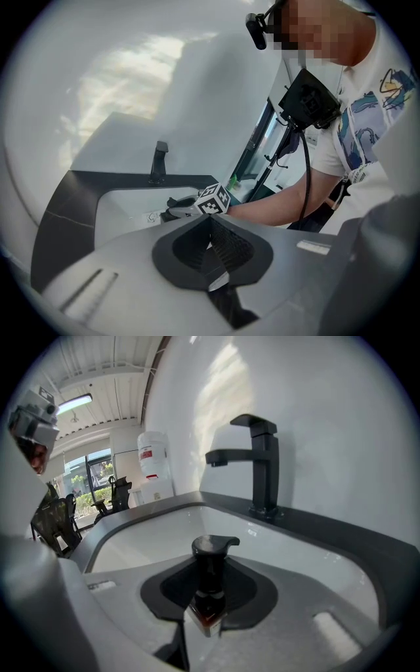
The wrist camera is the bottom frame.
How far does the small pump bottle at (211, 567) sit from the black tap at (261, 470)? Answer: Approx. 17.8 centimeters.
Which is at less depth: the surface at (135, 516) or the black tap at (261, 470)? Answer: The black tap at (261, 470).
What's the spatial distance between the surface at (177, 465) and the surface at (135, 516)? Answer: Approx. 55.2 centimeters.
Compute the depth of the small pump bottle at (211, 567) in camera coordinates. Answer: Approx. 9.5 centimeters.
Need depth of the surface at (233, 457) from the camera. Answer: Approx. 11.6 centimeters.
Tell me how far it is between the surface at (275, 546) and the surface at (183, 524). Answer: Approx. 25.2 centimeters.
